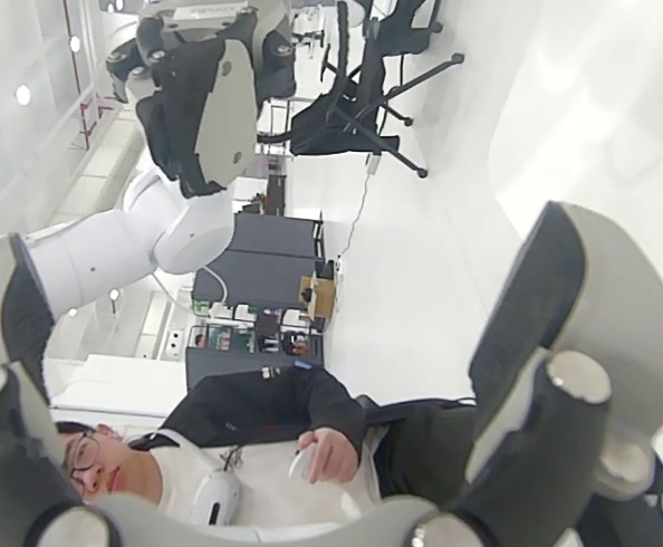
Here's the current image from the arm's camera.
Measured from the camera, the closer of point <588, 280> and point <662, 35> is point <588, 280>.
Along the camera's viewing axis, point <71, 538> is 6 centimeters out.
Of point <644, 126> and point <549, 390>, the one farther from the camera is point <644, 126>.
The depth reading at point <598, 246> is 9 centimeters.
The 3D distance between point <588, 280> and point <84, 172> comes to 677 centimeters.
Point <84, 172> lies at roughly 589 centimeters from the camera.
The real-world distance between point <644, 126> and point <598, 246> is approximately 30 centimeters.
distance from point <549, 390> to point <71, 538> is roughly 7 centimeters
